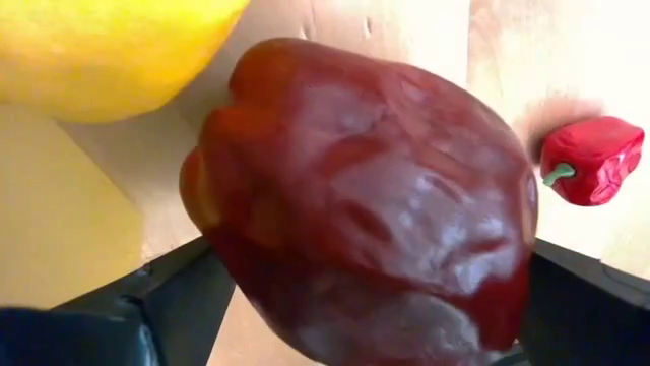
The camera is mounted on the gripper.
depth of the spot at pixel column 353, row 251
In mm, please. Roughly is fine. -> Roughly 61 mm
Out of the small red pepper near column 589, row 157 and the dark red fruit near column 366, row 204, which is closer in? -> The dark red fruit
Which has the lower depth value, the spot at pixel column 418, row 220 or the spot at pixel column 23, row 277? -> The spot at pixel column 418, row 220
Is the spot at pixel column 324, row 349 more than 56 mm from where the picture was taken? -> Yes
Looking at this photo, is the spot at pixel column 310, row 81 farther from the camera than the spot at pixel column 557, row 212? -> No
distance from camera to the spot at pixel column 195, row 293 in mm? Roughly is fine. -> Roughly 78 mm
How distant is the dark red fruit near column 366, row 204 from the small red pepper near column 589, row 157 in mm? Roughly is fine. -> Roughly 110 mm
